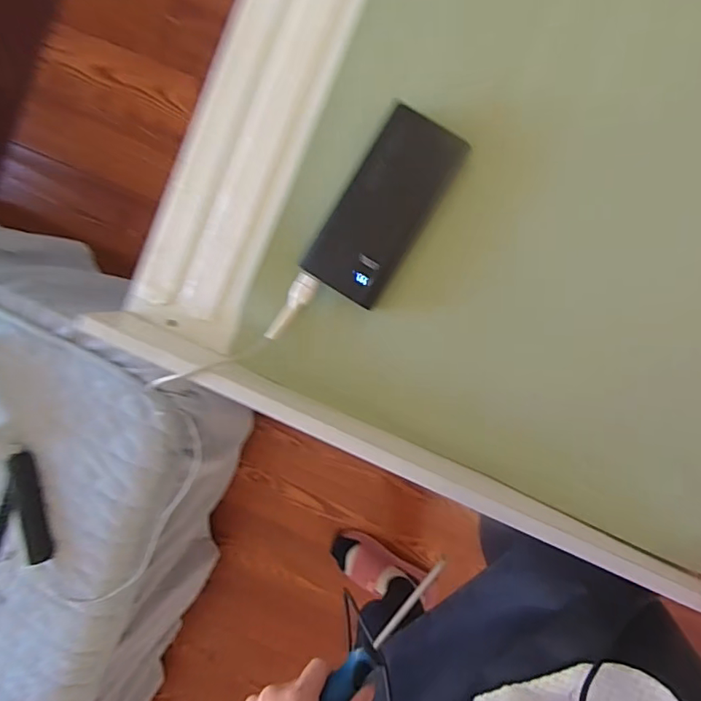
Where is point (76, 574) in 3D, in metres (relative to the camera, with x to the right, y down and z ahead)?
(-0.414, 0.338, 0.809)

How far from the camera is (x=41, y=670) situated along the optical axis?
0.848m

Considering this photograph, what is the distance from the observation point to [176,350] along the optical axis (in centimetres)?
44.1

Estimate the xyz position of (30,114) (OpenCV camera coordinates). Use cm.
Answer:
(-71.0, -52.4, 115.5)

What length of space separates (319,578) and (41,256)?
884 mm

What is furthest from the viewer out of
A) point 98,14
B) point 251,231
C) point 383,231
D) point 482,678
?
point 98,14

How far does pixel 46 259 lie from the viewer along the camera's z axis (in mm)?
1006

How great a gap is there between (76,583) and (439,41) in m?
0.873

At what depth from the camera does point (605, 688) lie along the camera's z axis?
1.334 feet

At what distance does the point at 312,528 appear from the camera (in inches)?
46.41

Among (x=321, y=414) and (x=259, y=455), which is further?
(x=259, y=455)

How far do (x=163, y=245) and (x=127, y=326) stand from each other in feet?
0.237

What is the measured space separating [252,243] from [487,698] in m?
0.435

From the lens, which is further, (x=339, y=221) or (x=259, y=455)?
(x=259, y=455)

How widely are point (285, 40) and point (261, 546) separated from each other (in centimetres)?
109.3

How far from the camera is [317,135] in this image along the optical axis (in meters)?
0.405

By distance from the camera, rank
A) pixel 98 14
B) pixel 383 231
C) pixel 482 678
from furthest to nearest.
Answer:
pixel 98 14 → pixel 482 678 → pixel 383 231

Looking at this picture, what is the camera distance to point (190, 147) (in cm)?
42.2

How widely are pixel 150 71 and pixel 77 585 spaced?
1073 mm

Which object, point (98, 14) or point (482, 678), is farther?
point (98, 14)

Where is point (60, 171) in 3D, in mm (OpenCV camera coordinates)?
(-667, -413, 1199)

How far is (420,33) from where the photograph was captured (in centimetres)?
37.5

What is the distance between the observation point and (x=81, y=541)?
2.600 ft
